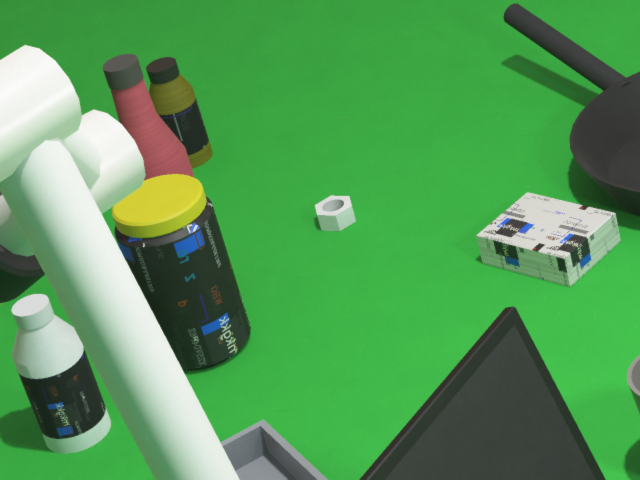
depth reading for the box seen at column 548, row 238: 163 cm.
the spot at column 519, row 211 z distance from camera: 168 cm.
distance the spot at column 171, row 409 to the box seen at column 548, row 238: 60 cm.
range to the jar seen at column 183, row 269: 159 cm.
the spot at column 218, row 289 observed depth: 162 cm.
